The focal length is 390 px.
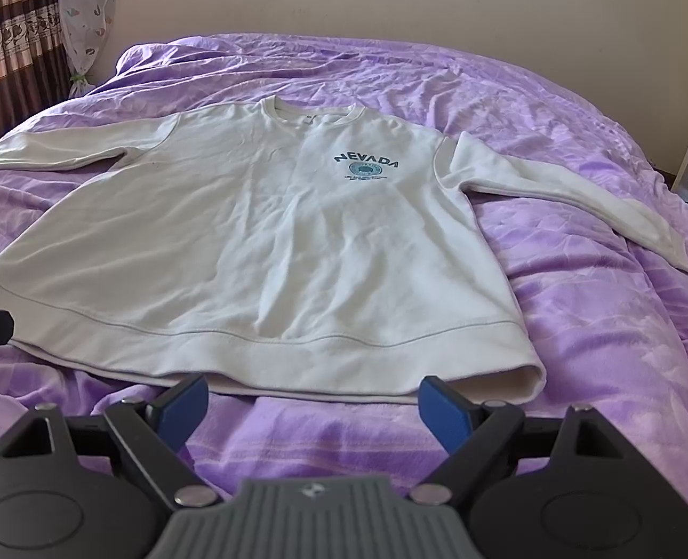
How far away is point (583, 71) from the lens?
1775 mm

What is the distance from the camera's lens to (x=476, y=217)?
47.7 centimetres

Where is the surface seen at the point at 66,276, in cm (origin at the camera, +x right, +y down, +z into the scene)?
(-24.8, -0.4, 29.8)

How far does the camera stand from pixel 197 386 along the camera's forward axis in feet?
0.379

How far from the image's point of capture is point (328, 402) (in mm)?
231

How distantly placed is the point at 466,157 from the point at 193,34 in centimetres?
183.2

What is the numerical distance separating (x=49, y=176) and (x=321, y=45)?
3.172 ft

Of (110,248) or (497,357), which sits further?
(110,248)

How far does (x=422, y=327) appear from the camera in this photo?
0.932ft

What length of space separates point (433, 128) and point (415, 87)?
0.280 metres

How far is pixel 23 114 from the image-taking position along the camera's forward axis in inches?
48.41

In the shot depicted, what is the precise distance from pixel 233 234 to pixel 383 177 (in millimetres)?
232

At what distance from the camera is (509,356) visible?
0.226 m

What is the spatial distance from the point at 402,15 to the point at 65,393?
6.882 feet

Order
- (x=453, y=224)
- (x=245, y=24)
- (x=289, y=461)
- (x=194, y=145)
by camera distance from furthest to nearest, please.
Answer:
(x=245, y=24), (x=194, y=145), (x=453, y=224), (x=289, y=461)

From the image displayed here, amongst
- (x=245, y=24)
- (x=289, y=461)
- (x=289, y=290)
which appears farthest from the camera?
(x=245, y=24)

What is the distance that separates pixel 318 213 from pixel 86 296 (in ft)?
0.851

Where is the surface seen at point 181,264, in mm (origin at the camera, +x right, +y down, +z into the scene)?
(-153, -15, 357)

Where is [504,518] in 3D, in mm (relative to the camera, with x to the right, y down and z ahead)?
(25, 36, 50)

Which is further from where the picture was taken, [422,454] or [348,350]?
[348,350]

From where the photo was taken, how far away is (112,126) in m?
0.591

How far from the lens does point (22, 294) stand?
26.5cm

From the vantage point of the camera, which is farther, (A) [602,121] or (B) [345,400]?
(A) [602,121]
